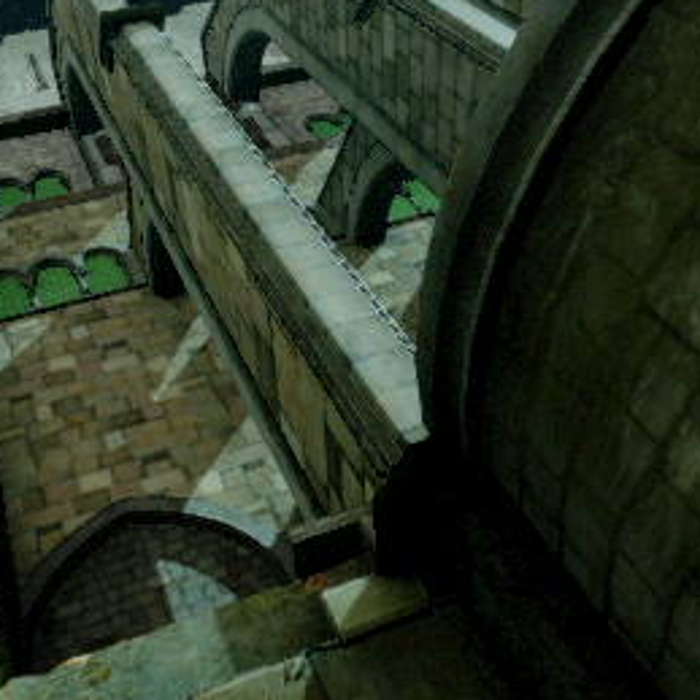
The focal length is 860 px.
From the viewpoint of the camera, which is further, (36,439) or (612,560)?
(36,439)

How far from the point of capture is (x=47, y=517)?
41.0ft

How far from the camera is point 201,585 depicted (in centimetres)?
1159

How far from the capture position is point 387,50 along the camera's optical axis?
14114 millimetres

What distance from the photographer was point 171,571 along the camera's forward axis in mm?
11769

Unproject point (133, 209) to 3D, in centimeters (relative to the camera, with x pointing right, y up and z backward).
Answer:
(-408, 259, -1630)

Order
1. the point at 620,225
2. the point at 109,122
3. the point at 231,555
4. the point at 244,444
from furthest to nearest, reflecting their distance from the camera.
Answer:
1. the point at 109,122
2. the point at 244,444
3. the point at 231,555
4. the point at 620,225

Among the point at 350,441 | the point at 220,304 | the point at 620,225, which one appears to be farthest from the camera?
the point at 220,304

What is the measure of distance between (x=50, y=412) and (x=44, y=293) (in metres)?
7.32

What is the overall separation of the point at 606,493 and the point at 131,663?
116 inches

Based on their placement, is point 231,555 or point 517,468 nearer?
point 517,468

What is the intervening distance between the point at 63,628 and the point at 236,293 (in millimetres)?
5343

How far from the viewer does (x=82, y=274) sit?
17.6 metres

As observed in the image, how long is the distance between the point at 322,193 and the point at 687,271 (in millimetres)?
16109

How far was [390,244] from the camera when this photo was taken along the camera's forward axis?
59.5 ft

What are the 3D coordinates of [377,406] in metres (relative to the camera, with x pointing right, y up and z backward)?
(0.18, -0.42, -6.12)

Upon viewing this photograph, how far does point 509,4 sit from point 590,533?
16.6m

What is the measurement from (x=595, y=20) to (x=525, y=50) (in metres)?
0.33

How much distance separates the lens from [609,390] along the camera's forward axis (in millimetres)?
3684

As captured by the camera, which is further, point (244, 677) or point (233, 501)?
point (233, 501)

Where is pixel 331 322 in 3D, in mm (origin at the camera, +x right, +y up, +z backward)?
(-161, 195, -6831)

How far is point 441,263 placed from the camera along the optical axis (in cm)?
449

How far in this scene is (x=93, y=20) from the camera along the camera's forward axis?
14.3m
